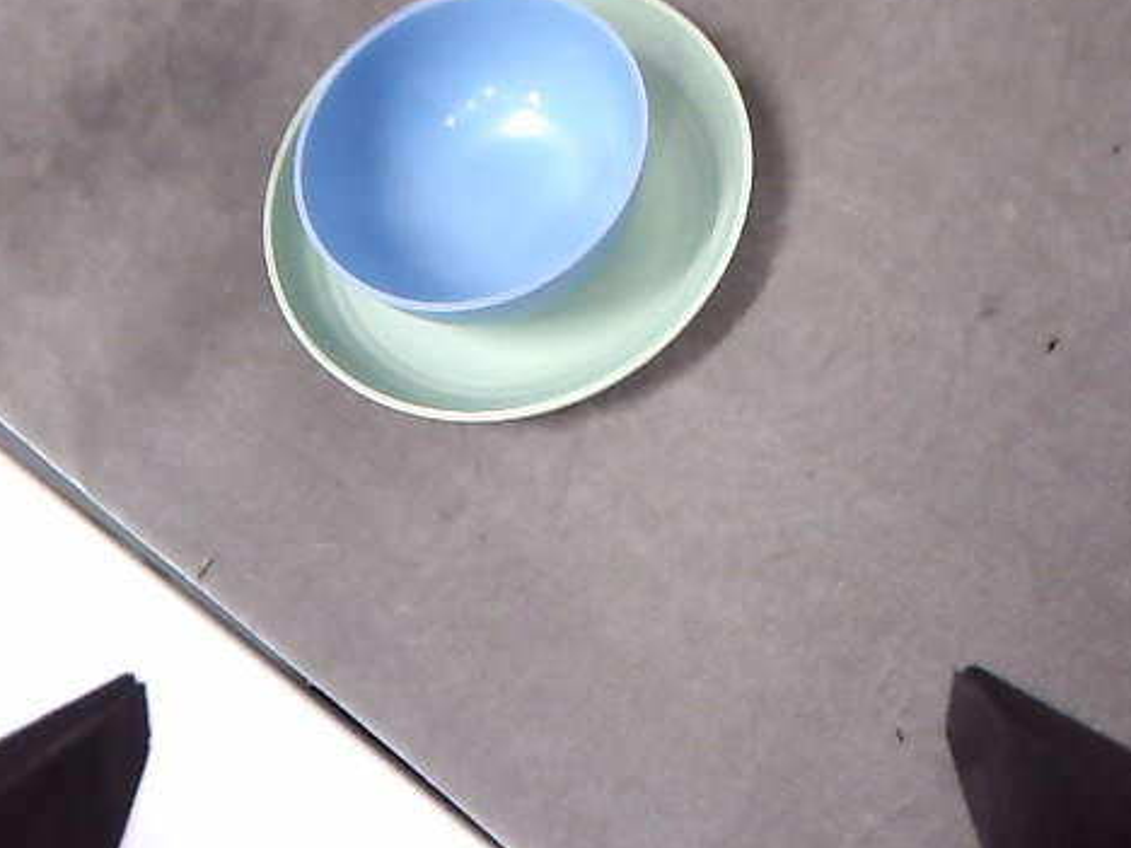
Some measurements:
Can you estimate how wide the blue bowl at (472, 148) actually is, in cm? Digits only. 12.1
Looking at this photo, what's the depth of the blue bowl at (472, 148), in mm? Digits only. 450
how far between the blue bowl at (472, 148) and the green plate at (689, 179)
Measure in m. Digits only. 0.091
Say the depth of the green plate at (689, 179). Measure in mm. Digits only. 432
